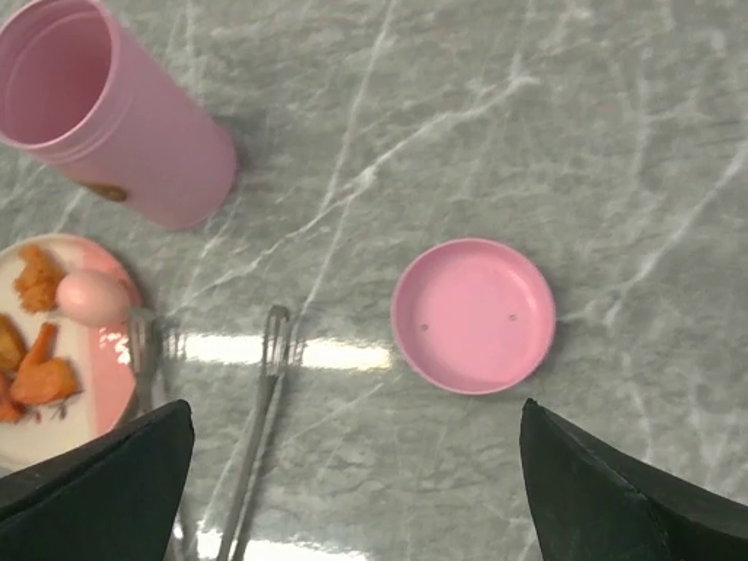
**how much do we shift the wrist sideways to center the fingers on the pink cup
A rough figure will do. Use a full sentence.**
Centering the tool tip on the pink cup calls for a sideways translation of 22 cm left.

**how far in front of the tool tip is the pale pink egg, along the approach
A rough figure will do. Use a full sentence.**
The approach depth from the fingertips to the pale pink egg is about 24 cm.

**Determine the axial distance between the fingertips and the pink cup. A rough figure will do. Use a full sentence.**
For the fingertips to be even with the pink cup, the arm must advance 34 cm.

